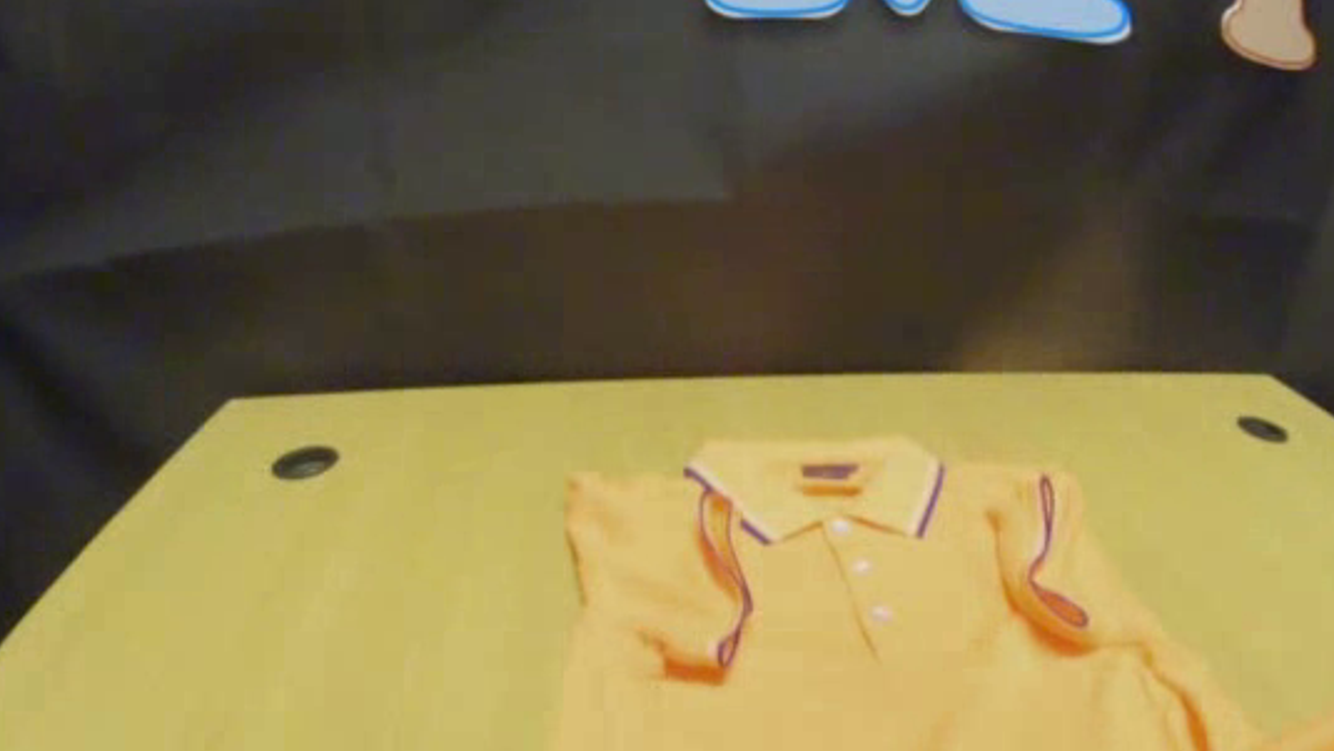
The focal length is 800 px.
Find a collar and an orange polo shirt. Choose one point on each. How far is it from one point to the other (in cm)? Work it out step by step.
Collar: pixel (794, 480), depth ~ 56.3 cm
Orange polo shirt: pixel (881, 672), depth ~ 39.0 cm
Difference across the image ~ 11.3 cm
Depth difference = 56.3 - 39.0 = 17.3 cm
Total distance = sqrt(difference across the image**2 + depth difference**2) = sqrt(11.3**2 + 17.3**2) = 20.7 cm
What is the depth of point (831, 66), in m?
0.600
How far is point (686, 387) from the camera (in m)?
0.750
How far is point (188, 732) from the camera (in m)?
0.348
